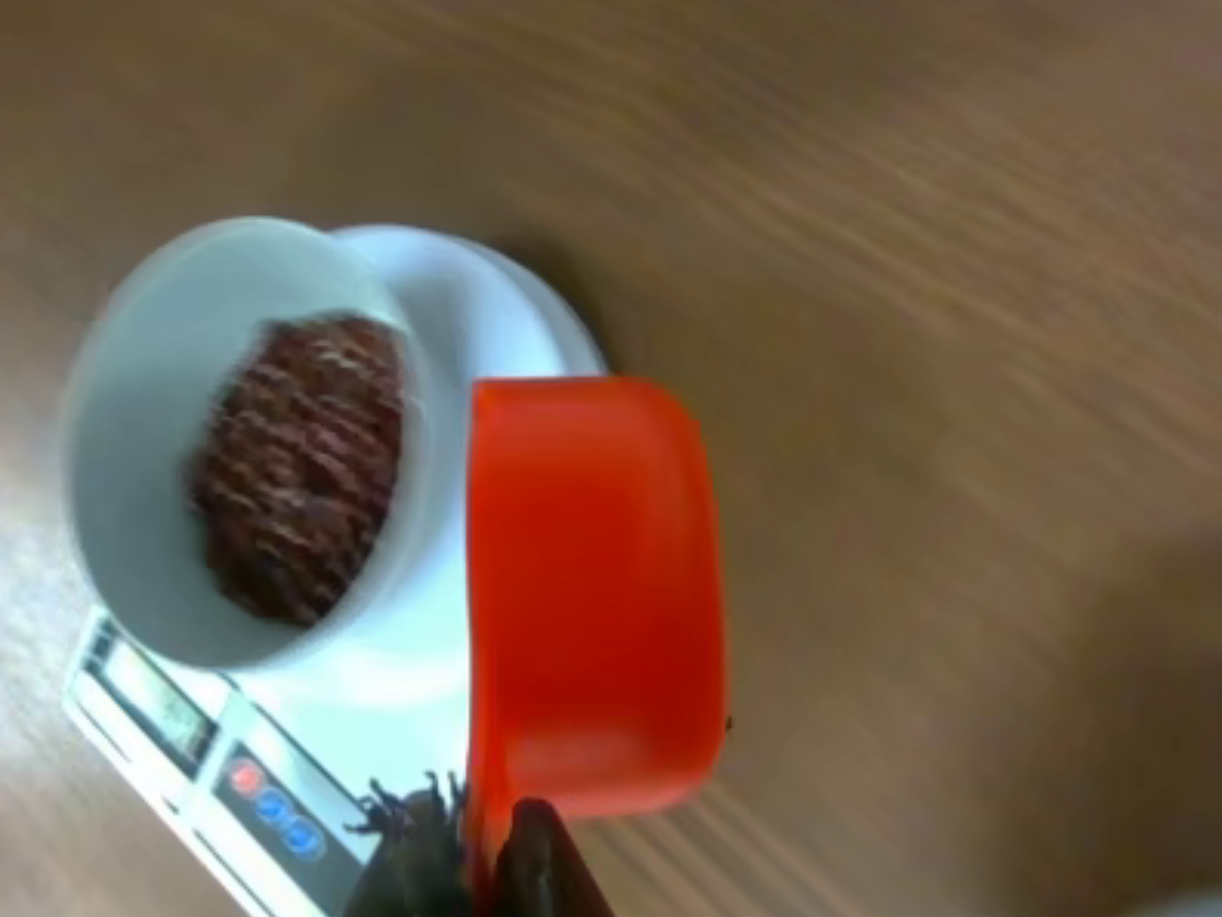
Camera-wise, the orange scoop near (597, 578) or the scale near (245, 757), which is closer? orange scoop
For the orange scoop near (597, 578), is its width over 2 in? No
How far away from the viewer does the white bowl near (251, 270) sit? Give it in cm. 29
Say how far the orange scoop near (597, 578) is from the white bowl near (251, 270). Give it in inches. 8
